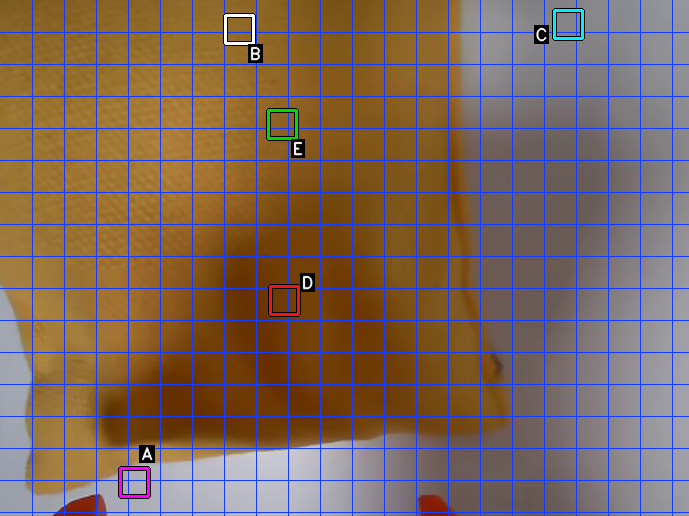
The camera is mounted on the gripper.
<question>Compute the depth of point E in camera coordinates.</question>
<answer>approx. 9.5 cm</answer>
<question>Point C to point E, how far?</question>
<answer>approx. 6.0 cm</answer>
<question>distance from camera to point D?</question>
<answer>approx. 10.6 cm</answer>
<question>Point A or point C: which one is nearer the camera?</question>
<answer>point C</answer>
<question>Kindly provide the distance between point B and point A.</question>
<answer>approx. 11.1 cm</answer>
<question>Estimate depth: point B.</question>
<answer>approx. 9.1 cm</answer>
